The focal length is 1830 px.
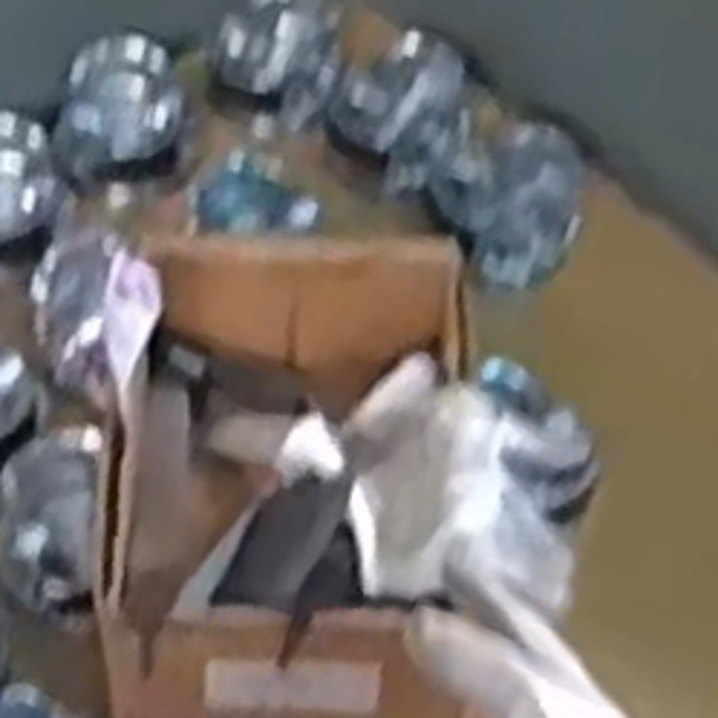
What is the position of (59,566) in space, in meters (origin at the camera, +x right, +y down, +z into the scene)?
(-0.137, 0.095, 0.835)

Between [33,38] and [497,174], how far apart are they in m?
0.265

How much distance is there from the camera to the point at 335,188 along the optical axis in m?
1.078

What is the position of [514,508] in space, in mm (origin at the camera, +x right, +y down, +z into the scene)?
(63, 60, 755)

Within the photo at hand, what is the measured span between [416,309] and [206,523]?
0.135 m

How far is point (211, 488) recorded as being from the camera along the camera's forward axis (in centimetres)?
83.6

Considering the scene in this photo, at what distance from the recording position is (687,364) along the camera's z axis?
1.069 m

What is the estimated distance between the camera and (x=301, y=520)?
0.760m

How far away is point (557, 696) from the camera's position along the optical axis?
586 millimetres

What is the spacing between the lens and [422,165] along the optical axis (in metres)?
0.999

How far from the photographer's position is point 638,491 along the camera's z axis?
3.582 ft

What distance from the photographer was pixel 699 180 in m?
1.014

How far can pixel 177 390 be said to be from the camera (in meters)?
0.847

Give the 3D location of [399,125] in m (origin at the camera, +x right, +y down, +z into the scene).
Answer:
(0.022, -0.129, 1.009)
